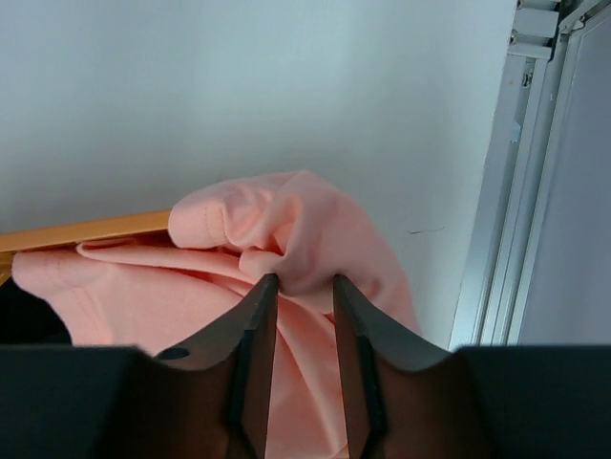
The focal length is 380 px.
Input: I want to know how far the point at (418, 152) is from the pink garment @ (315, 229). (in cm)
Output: 20.7 cm
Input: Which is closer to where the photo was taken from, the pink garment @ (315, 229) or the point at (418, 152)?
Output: the pink garment @ (315, 229)
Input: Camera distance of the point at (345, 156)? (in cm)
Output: 32.3 cm
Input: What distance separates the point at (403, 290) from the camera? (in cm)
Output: 16.2 cm
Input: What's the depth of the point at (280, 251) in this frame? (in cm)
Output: 15.9 cm
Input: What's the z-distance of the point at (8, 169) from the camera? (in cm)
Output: 34.3 cm
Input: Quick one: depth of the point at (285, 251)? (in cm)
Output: 14.9 cm
